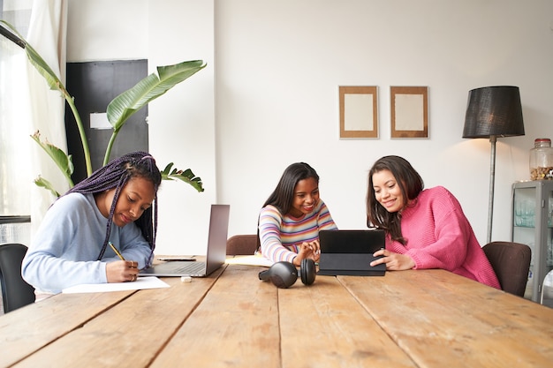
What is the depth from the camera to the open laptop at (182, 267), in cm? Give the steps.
Edges: (150, 276), (227, 204)
Actual span across the line of sight: about 37.3 cm
Span in pixels = sqrt((227 - 150)^2 + (276 - 204)^2) = 105 px
Focal length: about 490 px
Depth = focal length * actual span / span in pixels = 490 * 37.3 / 105 = 174.1 cm
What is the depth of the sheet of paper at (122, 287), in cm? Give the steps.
Edges: (61, 291), (166, 283)
Actual span across the line of sight: about 29.6 cm
Span in pixels = sqrt((166 - 61)^2 + (291 - 283)^2) = 105 px
Depth = focal length * actual span / span in pixels = 490 * 29.6 / 105 = 138.1 cm
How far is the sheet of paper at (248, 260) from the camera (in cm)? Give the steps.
Edges: (226, 259), (272, 263)
Actual span across the line of sight: about 19.5 cm
Span in pixels = sqrt((272 - 226)^2 + (263 - 259)^2) = 46 px
Depth = focal length * actual span / span in pixels = 490 * 19.5 / 46 = 207.7 cm
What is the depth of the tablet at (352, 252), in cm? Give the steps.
Edges: (320, 246), (385, 246)
Actual span across the line of sight: about 22.1 cm
Span in pixels = 385 - 320 = 65 px
Depth = focal length * actual span / span in pixels = 490 * 22.1 / 65 = 166.6 cm
